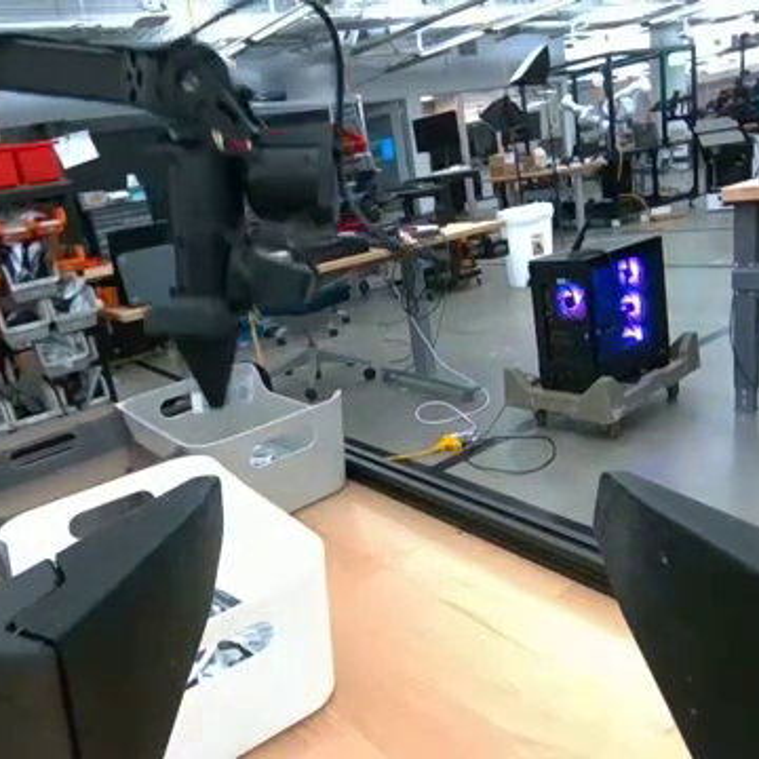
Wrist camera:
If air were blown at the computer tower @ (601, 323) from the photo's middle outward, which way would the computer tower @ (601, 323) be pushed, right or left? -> right
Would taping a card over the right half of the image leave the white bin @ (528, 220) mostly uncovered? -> no
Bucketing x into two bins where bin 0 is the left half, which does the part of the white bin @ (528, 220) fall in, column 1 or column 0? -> column 1
